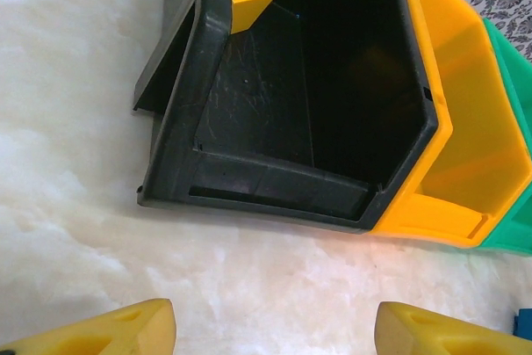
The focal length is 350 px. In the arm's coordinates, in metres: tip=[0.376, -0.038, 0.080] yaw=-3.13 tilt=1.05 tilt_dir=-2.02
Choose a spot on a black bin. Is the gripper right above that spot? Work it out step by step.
Black bin: at (262, 176)
Going straight down, the gripper lands at: (176, 327)
Gap right in the picture ≈ 0.011 m
Gap up in the picture ≈ 0.055 m
Picture right, in the arm's axes = (cos(yaw), sin(yaw)) = (cos(-3.13), sin(-3.13)) = (-1.000, -0.012)
Picture up, in the arm's axes = (-sin(yaw), cos(yaw)) = (0.012, -1.000)
Move = gap right * picture right + gap up * picture up = 0.011 * (-1.000, -0.012) + 0.055 * (0.012, -1.000) = (-0.010, -0.055) m
Goal = tip + move = (0.376, -0.038) + (-0.010, -0.055) = (0.366, -0.093) m
Length of the move = sqrt((-0.010)^2 + (-0.055)^2) = 0.056 m
Lined up (within 0.02 m)? 0.056 >= 0.02, so no
